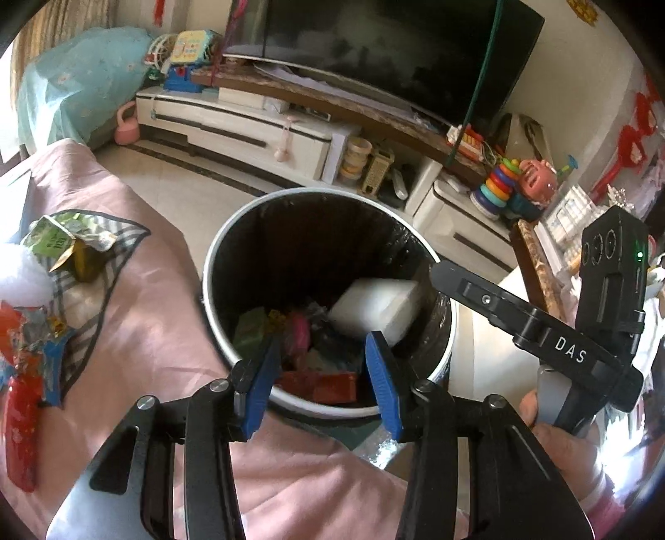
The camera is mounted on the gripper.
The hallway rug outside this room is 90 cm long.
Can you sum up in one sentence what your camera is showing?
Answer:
My camera shows a black-lined trash bin with some rubbish in it, between a pink cloth-covered surface and a TV cabinet in a living room.
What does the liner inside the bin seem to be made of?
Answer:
Thin black plastic
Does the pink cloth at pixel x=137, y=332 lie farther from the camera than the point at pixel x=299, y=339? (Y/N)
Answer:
N
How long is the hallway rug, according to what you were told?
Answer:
90 cm
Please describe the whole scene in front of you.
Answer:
My gripper's blue-tipped fingers are in front of an open bin with a black liner and some rubbish inside. On the left is a pink cloth with a checked piece of fabric and some wrappers on it, and on the right a hand is near another black gripper device marked 'DAS'. Behind the bin are a large TV, a low white cabinet and some colourful toys.
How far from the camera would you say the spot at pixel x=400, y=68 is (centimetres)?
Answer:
69.8
